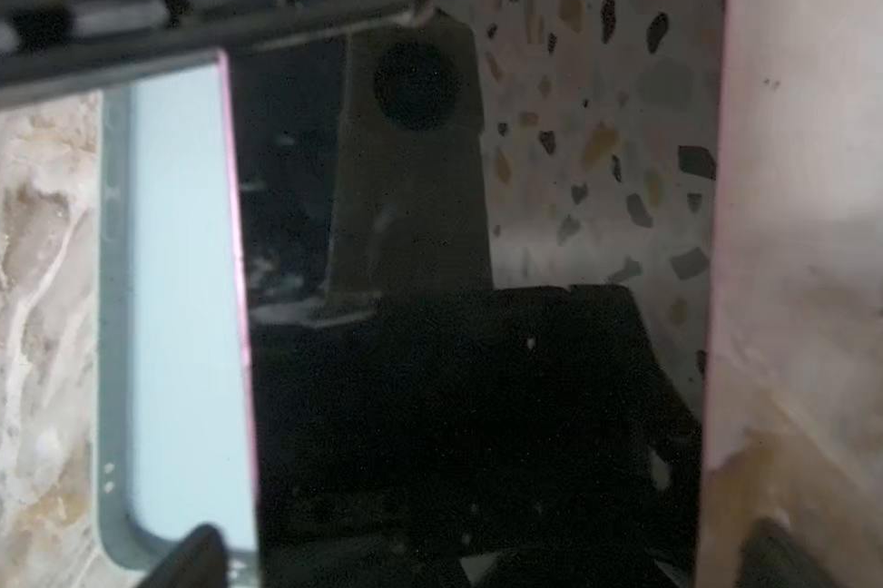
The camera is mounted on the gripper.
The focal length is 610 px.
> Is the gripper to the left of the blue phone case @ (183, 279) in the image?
no
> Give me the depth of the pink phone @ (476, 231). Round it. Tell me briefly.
The depth is 4 in.
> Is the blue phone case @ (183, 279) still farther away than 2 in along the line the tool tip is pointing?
yes
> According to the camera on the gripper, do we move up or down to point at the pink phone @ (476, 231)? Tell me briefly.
Up, as the camera sees it.
